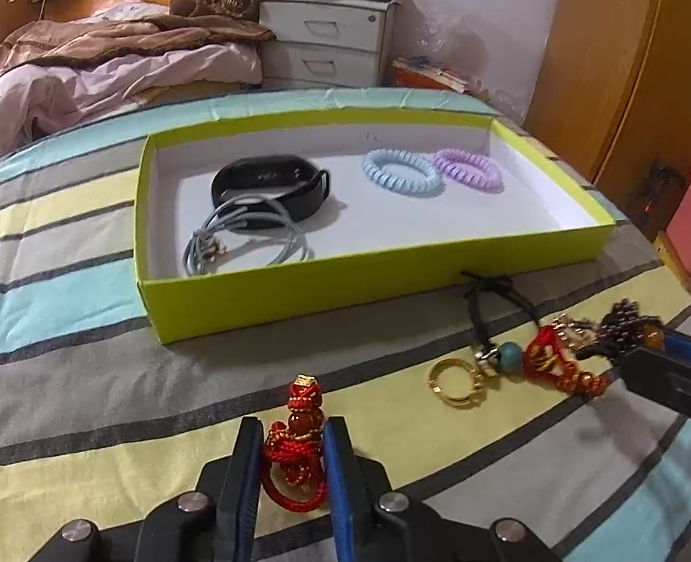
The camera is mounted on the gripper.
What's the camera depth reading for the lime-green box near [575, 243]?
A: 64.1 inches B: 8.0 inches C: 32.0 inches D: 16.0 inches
B
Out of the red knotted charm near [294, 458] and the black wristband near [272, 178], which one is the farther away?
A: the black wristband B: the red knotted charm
A
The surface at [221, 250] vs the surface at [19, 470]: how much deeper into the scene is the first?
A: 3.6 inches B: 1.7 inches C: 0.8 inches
A
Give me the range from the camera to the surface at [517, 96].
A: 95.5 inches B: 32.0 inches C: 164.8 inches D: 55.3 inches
D
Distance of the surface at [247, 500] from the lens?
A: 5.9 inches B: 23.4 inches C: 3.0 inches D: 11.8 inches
C
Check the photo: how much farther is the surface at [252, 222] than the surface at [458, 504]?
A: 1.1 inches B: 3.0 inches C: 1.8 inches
B
